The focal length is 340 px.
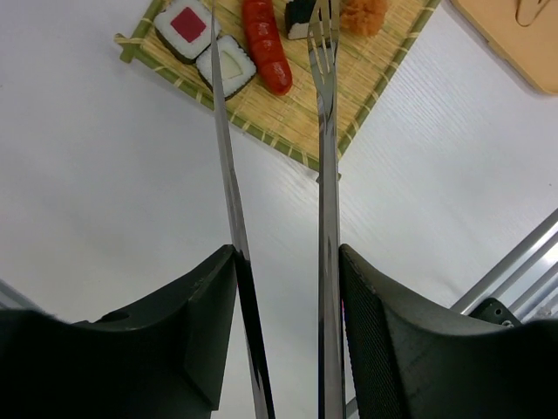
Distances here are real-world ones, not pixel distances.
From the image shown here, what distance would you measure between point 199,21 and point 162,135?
0.342ft

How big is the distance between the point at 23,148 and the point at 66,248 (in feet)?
0.326

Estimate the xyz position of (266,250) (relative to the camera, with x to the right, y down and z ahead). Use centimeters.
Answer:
(-1.8, 4.1, 35.0)

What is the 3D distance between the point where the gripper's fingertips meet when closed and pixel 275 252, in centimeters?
20.4

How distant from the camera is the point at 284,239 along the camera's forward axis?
1.147 feet

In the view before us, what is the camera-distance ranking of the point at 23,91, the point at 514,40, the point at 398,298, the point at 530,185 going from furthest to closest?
the point at 530,185
the point at 514,40
the point at 23,91
the point at 398,298

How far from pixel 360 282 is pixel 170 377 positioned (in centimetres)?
5.8

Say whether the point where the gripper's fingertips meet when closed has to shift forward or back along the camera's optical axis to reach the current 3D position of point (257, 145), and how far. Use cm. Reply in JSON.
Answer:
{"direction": "forward", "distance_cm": 17.8}

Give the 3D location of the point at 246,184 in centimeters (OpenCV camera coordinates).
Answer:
(-3.6, -2.5, 33.4)

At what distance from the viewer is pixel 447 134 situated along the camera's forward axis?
344mm

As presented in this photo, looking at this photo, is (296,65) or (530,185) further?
(530,185)

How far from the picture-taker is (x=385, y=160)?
0.343 m

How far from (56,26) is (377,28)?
0.274 m

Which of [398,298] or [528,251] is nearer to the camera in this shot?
[398,298]

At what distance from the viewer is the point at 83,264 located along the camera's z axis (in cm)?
33.4

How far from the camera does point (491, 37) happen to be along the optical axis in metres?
0.320

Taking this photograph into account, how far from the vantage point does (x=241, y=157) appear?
1.076 ft

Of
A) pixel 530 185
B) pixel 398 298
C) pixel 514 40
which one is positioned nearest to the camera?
pixel 398 298

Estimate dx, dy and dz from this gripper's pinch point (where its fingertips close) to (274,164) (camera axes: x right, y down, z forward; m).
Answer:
(-0.010, -0.063, 0.183)

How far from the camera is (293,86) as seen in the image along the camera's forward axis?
31.6 centimetres

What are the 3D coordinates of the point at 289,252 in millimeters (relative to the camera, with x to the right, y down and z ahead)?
(6, 44, 353)

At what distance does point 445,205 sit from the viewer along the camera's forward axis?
36.0 centimetres

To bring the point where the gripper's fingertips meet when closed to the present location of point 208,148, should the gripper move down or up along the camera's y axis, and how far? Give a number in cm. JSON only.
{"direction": "up", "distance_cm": 7.7}

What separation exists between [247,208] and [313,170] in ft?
0.248

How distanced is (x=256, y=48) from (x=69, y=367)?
285mm

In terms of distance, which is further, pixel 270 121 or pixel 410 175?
pixel 410 175

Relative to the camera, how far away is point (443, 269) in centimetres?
37.6
